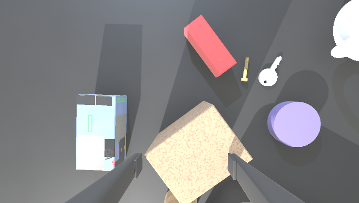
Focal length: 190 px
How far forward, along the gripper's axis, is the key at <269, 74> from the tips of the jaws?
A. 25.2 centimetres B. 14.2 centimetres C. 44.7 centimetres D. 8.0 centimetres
D

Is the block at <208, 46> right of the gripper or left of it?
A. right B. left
A

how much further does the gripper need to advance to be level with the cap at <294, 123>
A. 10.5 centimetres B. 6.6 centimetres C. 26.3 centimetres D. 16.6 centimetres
B

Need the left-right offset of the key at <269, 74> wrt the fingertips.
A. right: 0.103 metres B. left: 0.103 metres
A

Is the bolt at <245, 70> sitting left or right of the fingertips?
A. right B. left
A

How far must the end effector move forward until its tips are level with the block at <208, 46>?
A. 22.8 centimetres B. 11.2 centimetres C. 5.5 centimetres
C

